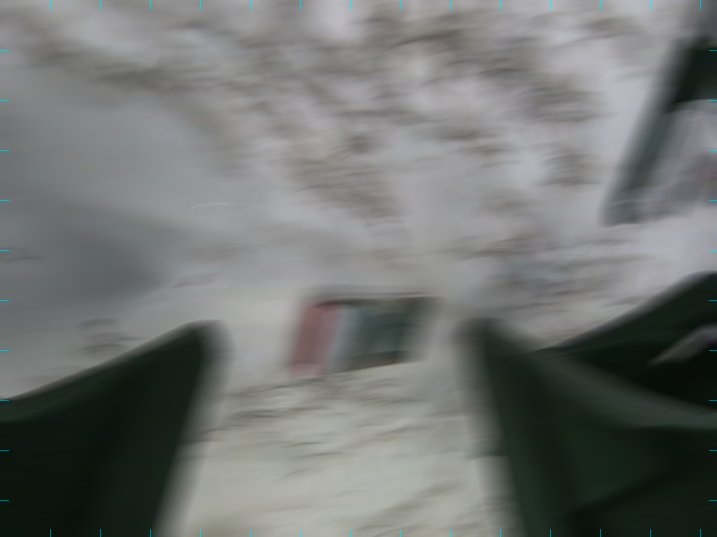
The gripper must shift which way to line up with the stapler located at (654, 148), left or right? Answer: Right.
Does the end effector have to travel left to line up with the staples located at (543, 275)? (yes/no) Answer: No.
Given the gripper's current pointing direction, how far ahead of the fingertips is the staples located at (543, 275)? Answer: 13.1 centimetres.
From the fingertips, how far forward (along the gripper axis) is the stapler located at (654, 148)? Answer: 22.9 centimetres.
